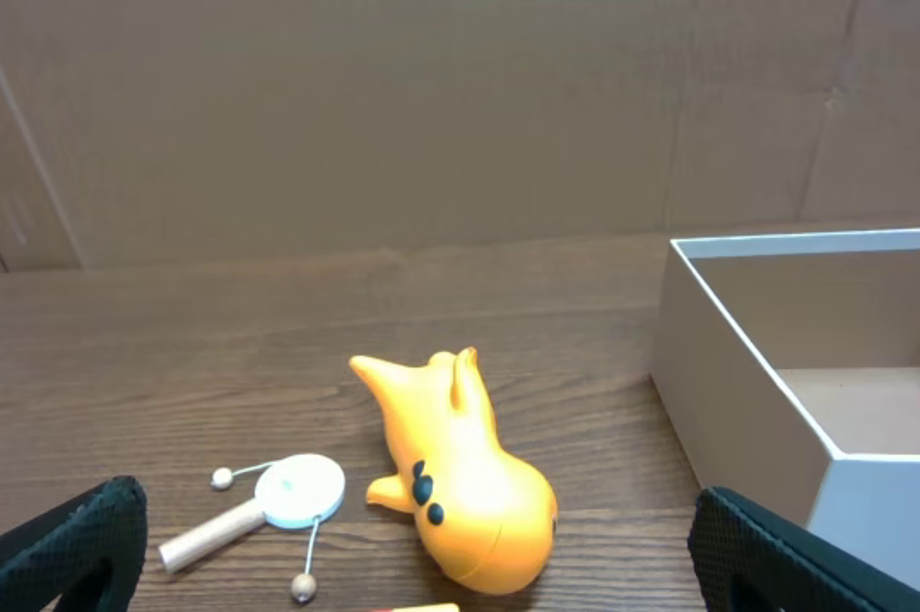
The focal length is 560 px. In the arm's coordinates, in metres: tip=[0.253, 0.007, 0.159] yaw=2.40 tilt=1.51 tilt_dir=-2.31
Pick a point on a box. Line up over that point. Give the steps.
Box: at (811, 364)
Where the gripper would land: below the image
Gap right in the image ≈ 0.253 m
Gap up in the image ≈ 0.239 m
Image right, in the arm's axes = (cos(yaw), sin(yaw)) = (cos(2.40), sin(2.40)) = (-0.737, 0.675)
Image up, in the arm's axes = (-sin(yaw), cos(yaw)) = (-0.675, -0.737)
Move = gap right · image right + gap up · image up = 0.253 · (-0.737, 0.675) + 0.239 · (-0.675, -0.737) = (-0.348, -0.005) m
Target = tip + move = (0.253, 0.007) + (-0.348, -0.005) = (-0.095, 0.002) m
Distance to move = √((-0.348)² + (-0.005)²) = 0.348 m
Lined up already (within 0.02 m)? 0.348 ≥ 0.02, so no
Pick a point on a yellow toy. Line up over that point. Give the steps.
Yellow toy: at (477, 496)
Where the gripper would land: below the image
Gap right in the image ≈ 0.016 m
Gap up in the image ≈ 0.100 m
Image right, in the arm's axes = (cos(yaw), sin(yaw)) = (cos(2.40), sin(2.40)) = (-0.737, 0.675)
Image up, in the arm's axes = (-sin(yaw), cos(yaw)) = (-0.675, -0.737)
Move = gap right · image right + gap up · image up = 0.016 · (-0.737, 0.675) + 0.100 · (-0.675, -0.737) = (-0.079, -0.063) m
Target = tip + move = (0.253, 0.007) + (-0.079, -0.063) = (0.174, -0.056) m
Distance to move = √((-0.079)² + (-0.063)²) = 0.101 m
Lined up already (within 0.02 m)? 0.101 ≥ 0.02, so no
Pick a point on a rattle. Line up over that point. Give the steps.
Rattle: at (294, 503)
Where the gripper would land: below the image
Gap right in the image ≈ -0.081 m
Gap up in the image ≈ 0.145 m
Image right, in the arm's axes = (cos(yaw), sin(yaw)) = (cos(2.40), sin(2.40)) = (-0.737, 0.675)
Image up, in the arm's axes = (-sin(yaw), cos(yaw)) = (-0.675, -0.737)
Move = gap right · image right + gap up · image up = -0.081 · (-0.737, 0.675) + 0.145 · (-0.675, -0.737) = (-0.038, -0.162) m
Target = tip + move = (0.253, 0.007) + (-0.038, -0.162) = (0.215, -0.155) m
Distance to move = √((-0.038)² + (-0.162)²) = 0.166 m
Lined up already (within 0.02 m)? 0.166 ≥ 0.02, so no
